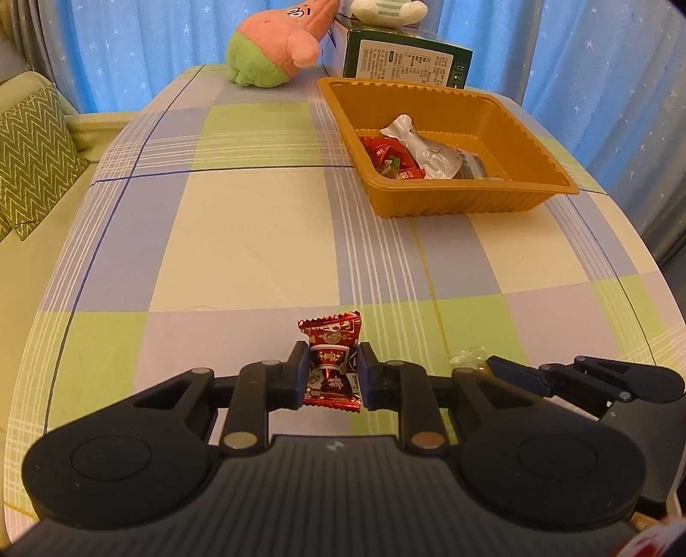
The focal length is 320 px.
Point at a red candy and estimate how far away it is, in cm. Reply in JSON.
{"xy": [331, 359], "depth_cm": 15.3}
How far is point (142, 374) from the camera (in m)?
0.18
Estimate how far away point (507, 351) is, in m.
0.23
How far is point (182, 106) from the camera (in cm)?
41.4
